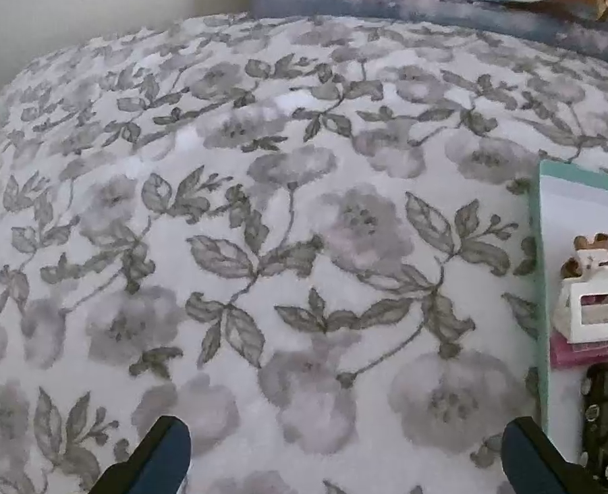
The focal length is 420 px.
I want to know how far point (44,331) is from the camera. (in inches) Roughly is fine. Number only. 10
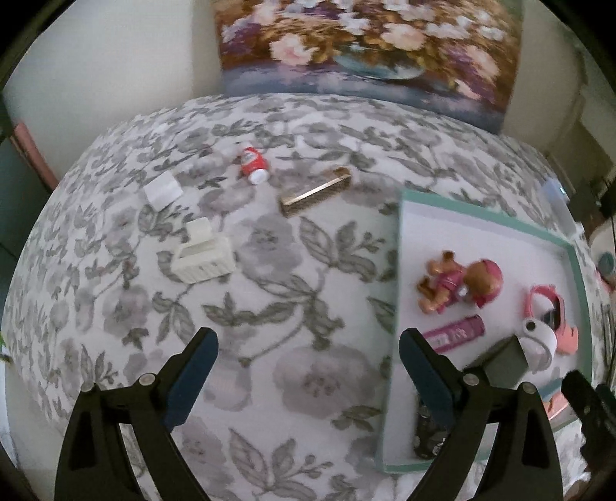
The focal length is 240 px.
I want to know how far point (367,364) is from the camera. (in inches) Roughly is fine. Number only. 7
